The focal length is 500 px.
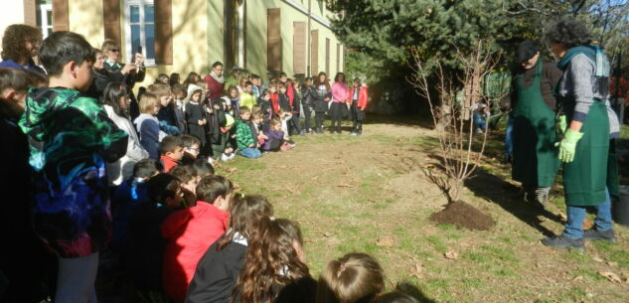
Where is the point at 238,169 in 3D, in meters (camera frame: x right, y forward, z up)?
(-1.32, 8.66, -0.31)

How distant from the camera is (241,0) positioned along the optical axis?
14.5 metres

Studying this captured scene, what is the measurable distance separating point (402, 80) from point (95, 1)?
13852 mm

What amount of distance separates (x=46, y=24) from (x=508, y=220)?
43.6 ft

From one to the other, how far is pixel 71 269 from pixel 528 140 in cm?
499

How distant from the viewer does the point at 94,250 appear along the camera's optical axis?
103 inches

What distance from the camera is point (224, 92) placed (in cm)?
1102

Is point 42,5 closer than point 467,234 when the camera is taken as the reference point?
No

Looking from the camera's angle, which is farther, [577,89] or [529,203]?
[529,203]

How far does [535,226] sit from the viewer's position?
5.57m

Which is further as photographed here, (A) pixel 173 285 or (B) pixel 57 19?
(B) pixel 57 19

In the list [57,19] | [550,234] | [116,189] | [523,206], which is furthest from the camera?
[57,19]

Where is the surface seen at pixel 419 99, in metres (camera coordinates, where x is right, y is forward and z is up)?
(4.78, 22.50, 2.35)

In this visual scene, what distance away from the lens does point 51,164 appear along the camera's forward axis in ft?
8.25

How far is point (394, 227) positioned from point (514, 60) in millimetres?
9914

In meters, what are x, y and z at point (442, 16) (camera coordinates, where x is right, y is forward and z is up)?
(3.44, 13.32, 3.63)

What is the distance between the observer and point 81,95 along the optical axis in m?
2.65

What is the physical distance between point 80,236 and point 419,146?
33.3 feet

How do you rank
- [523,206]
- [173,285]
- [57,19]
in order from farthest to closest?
1. [57,19]
2. [523,206]
3. [173,285]

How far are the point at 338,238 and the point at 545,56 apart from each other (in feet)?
32.1

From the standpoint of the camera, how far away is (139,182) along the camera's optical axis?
14.6 feet

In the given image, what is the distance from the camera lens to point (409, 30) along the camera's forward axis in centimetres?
1416

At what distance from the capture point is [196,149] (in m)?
6.09
